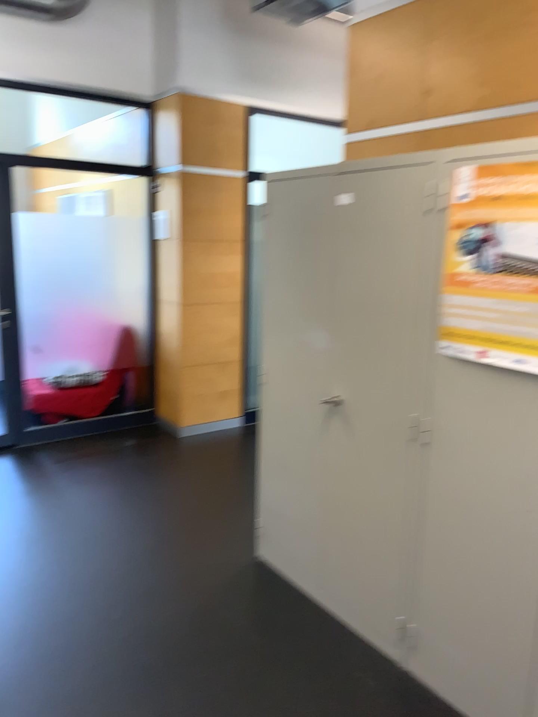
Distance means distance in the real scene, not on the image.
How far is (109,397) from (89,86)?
7.90 ft

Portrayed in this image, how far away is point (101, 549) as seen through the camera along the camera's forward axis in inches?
121

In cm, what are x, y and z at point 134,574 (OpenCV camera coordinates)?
(-64, 107, 286)

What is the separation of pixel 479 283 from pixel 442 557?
939 mm

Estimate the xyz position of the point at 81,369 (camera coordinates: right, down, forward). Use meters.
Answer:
(-1.49, 0.15, 4.77)

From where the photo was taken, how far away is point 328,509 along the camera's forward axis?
8.21ft

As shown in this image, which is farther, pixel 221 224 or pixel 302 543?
pixel 221 224

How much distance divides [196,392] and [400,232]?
3147 millimetres

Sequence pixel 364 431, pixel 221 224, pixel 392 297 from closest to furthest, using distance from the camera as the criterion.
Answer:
pixel 392 297 < pixel 364 431 < pixel 221 224

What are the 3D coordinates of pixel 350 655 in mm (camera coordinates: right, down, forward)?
(323, 1195, 2334)

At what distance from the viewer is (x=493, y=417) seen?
1.83 metres

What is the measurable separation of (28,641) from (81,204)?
128 inches

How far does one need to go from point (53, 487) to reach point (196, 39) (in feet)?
11.0

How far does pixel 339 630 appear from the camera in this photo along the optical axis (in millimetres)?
2475

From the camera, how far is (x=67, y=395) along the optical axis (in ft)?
15.5

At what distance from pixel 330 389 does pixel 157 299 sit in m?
2.74

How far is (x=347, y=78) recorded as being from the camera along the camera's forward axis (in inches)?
115

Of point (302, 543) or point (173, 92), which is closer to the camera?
point (302, 543)

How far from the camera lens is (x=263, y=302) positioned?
272cm

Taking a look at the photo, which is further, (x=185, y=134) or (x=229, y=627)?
(x=185, y=134)

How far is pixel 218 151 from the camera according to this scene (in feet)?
15.3

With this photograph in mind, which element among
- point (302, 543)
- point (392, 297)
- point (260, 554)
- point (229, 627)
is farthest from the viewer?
point (260, 554)

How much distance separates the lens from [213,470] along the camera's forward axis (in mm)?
4191
